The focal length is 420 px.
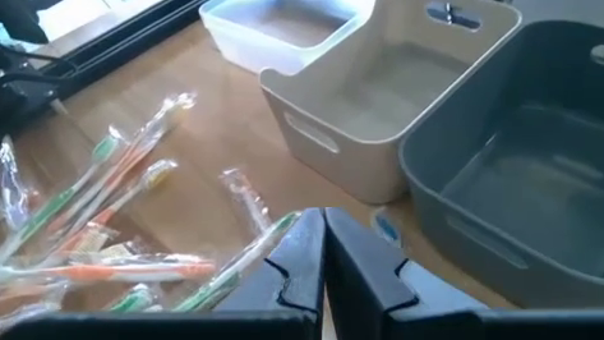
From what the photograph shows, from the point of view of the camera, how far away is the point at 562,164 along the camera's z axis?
0.324m

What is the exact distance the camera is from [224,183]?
14.74 inches

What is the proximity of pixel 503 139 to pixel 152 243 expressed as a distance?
30.5 cm

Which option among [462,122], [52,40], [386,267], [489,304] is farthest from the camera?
[52,40]

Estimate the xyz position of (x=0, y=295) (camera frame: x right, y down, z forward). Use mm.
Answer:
(-228, 95, 307)

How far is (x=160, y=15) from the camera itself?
0.607 metres

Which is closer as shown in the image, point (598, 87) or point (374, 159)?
point (374, 159)

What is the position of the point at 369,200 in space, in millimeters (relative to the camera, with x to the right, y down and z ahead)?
(53, 23, 331)

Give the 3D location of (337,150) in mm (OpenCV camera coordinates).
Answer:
(26, -15, 305)

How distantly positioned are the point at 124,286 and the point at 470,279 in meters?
0.248

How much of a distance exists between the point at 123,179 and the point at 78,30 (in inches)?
14.43

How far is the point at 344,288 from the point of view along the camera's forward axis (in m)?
0.082

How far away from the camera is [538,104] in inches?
14.17

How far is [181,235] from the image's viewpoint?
0.343 metres

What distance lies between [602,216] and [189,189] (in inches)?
12.65

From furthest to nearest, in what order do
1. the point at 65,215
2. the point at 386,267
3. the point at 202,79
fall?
the point at 202,79 → the point at 65,215 → the point at 386,267

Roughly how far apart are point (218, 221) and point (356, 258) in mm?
284

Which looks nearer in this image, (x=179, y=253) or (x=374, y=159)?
(x=374, y=159)

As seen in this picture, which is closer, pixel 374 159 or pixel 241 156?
pixel 374 159

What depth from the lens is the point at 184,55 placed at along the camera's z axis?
1.751ft

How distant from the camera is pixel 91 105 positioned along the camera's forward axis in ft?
1.628

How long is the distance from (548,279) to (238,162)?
10.25 inches

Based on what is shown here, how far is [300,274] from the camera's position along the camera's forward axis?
6.9 centimetres
